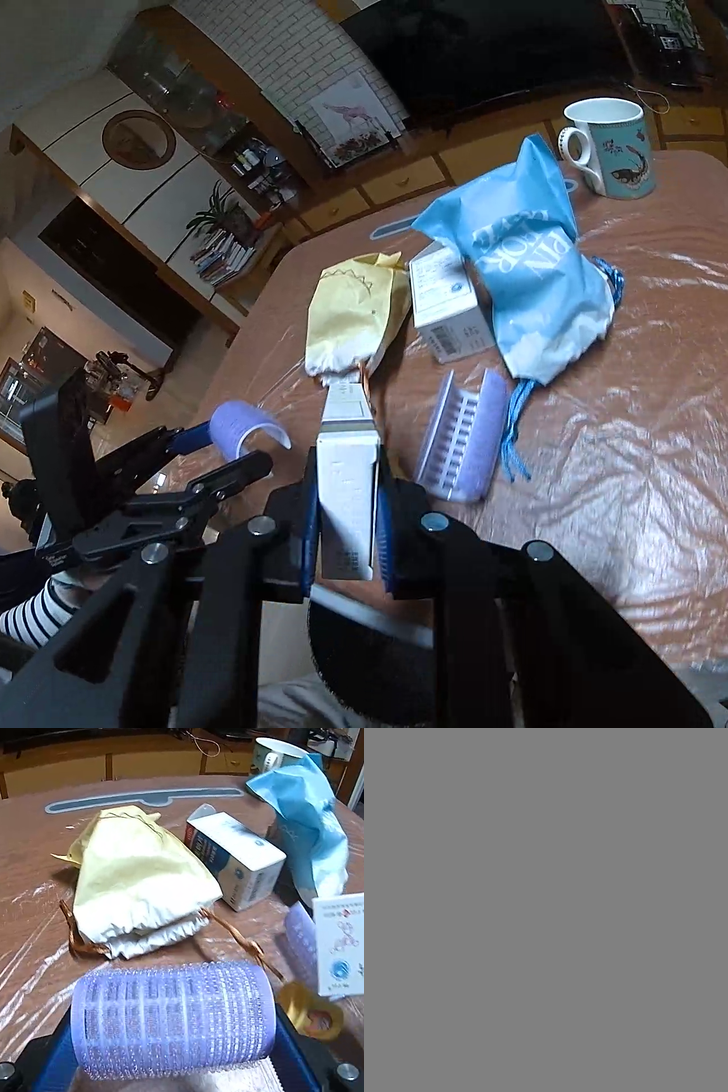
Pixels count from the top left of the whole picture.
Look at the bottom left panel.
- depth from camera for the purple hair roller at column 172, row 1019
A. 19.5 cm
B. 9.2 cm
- B
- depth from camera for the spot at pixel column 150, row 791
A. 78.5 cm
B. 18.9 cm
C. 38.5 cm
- C
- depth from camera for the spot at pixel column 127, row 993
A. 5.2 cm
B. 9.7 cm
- B
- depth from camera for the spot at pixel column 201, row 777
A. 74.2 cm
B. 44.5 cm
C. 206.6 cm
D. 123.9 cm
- B
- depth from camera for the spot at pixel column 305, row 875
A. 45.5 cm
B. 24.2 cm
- B
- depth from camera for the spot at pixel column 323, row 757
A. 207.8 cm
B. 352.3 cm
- A
